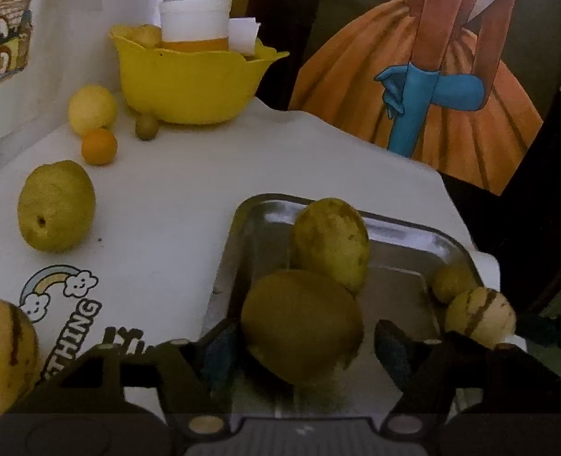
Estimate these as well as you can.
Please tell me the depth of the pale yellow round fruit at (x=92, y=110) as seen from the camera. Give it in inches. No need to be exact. The pale yellow round fruit at (x=92, y=110) sits about 11 in away.
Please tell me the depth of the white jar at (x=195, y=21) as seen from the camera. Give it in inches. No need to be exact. The white jar at (x=195, y=21) sits about 12 in away.
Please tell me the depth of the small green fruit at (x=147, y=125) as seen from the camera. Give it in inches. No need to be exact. The small green fruit at (x=147, y=125) sits about 13 in away.
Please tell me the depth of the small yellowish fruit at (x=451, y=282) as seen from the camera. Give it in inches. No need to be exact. The small yellowish fruit at (x=451, y=282) sits about 9 in away.
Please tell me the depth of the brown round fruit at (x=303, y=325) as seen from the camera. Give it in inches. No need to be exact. The brown round fruit at (x=303, y=325) sits about 6 in away.
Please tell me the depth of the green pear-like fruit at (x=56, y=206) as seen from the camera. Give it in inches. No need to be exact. The green pear-like fruit at (x=56, y=206) sits about 6 in away.
